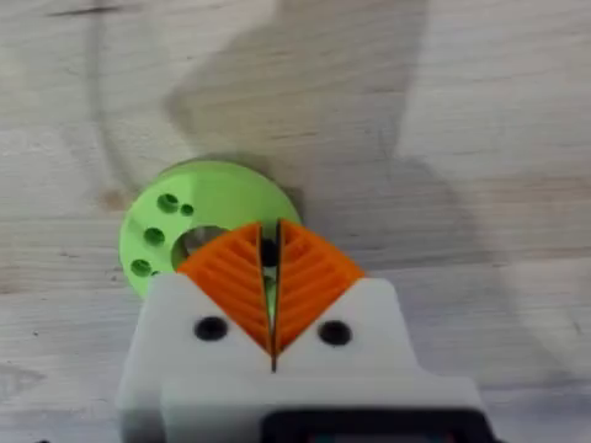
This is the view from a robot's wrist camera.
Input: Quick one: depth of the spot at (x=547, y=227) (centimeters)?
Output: The camera is 22.9 centimeters from the spot at (x=547, y=227).
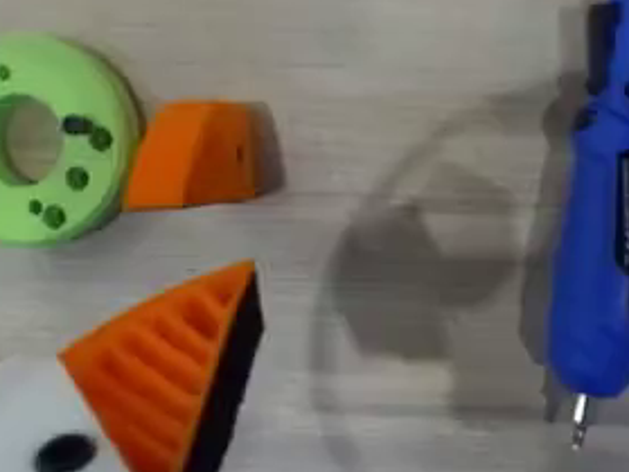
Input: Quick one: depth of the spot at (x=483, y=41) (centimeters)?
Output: The camera is 33.9 centimeters from the spot at (x=483, y=41).
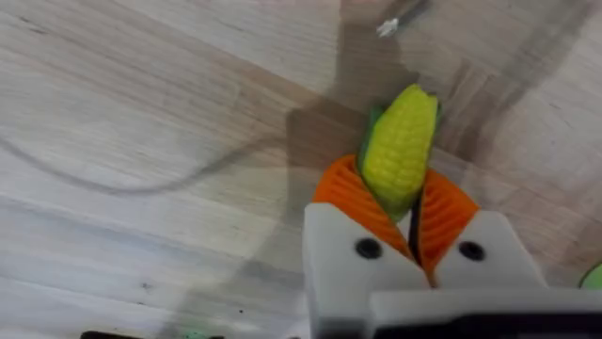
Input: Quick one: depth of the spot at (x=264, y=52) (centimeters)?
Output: The camera is 16.2 centimeters from the spot at (x=264, y=52).
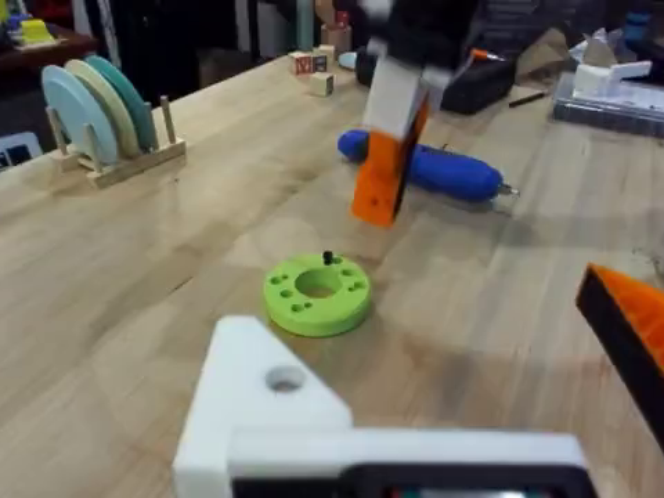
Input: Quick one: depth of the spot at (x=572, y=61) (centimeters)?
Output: The camera is 141.6 centimeters from the spot at (x=572, y=61).
